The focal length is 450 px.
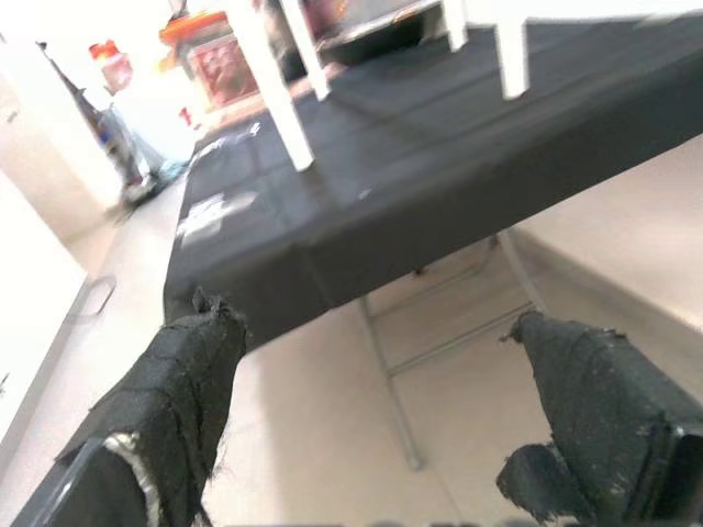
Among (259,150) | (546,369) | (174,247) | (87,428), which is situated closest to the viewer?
(87,428)

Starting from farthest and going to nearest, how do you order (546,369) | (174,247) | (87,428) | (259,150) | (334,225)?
(259,150) → (174,247) → (334,225) → (546,369) → (87,428)

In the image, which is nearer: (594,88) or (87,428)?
(87,428)

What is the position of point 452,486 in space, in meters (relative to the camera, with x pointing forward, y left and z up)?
(0.861, -0.181, -0.427)

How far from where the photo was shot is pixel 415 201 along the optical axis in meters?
0.45

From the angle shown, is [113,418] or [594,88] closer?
[113,418]

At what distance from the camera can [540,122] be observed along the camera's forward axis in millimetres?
475

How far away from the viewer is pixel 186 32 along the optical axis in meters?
1.34

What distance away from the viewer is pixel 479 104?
588 mm

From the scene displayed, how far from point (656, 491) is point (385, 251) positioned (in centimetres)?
39.9

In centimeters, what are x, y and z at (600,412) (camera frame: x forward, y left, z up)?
(7.3, -4.0, -2.4)

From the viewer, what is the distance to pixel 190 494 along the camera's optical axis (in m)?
0.07

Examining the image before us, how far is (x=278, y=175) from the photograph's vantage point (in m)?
0.62

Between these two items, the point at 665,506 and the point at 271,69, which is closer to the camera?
the point at 665,506

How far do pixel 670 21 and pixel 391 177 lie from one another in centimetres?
47.7

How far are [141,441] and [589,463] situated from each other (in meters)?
0.07

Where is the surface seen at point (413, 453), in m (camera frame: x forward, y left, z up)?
(0.920, -0.115, -0.388)

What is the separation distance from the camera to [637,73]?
497mm

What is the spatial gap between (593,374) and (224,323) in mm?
71

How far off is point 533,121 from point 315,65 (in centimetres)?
61.1

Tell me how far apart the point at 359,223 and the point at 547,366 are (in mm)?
359

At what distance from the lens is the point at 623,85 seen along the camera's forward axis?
1.588 feet

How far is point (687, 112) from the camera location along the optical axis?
1.598 feet
